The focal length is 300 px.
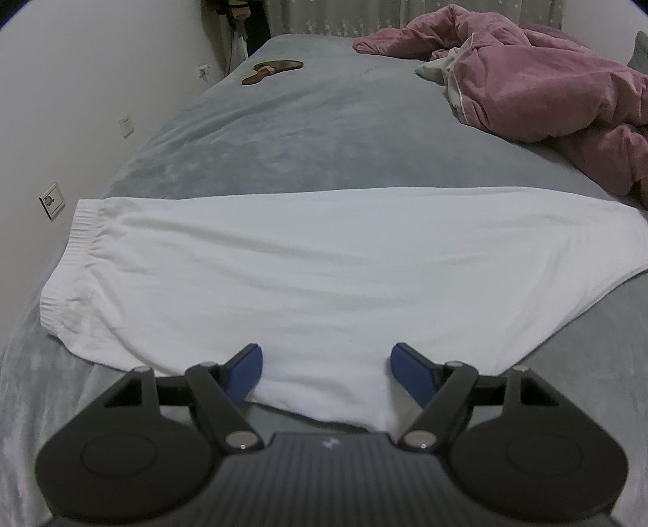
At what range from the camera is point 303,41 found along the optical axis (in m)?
0.918

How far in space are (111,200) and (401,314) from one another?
258mm

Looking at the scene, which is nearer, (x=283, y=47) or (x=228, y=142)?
(x=228, y=142)

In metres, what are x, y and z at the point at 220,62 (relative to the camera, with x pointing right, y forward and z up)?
(-0.830, 1.721, 1.622)

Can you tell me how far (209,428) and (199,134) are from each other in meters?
0.388

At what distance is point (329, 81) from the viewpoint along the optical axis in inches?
20.17

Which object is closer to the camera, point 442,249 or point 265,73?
point 442,249

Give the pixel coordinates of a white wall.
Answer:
[81, 101]

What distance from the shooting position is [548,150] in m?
0.355

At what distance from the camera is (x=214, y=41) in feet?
5.148

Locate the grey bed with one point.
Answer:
(308, 133)

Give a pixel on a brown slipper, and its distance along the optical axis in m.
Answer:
(271, 69), 0.592 m

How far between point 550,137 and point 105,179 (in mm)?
1357

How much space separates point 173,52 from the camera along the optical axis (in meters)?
1.154

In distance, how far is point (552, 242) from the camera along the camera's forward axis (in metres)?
0.217

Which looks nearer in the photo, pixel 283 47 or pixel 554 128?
pixel 554 128

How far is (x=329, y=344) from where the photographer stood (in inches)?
6.48

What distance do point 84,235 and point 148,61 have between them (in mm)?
1454

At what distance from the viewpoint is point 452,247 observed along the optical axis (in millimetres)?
211

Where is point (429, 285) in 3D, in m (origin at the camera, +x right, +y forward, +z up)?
(0.064, 0.190, -0.004)
